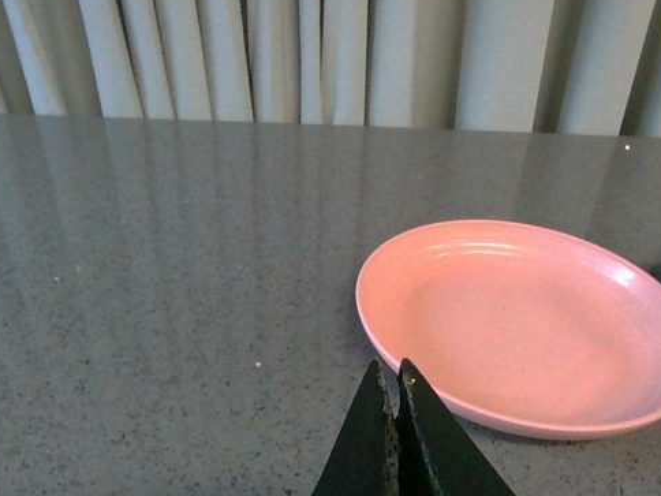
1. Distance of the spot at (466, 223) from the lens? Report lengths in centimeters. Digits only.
40.9
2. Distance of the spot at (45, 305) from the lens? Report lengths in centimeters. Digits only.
35.6
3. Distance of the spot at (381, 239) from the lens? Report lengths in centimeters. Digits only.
44.4
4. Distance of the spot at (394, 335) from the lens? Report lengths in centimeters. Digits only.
31.9
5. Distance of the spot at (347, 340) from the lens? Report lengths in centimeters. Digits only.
33.1
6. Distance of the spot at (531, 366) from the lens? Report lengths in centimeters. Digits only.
30.8
